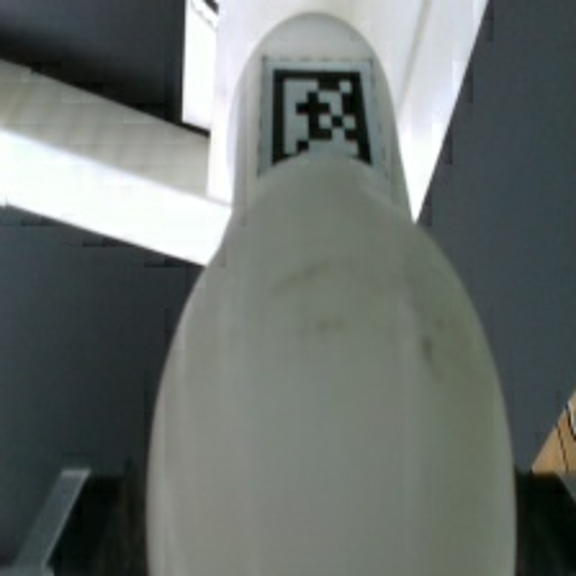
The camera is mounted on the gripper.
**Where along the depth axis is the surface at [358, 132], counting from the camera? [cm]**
I'd say 9.8 cm.

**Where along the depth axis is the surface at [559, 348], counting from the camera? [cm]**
I'd say 26.0 cm.

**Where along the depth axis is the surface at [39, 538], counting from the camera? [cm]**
I'd say 8.6 cm.

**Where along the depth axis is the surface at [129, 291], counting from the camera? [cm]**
I'd say 22.4 cm.

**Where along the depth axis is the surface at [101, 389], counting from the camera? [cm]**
I'd say 24.9 cm.

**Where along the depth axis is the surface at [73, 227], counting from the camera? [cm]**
I'd say 20.7 cm.

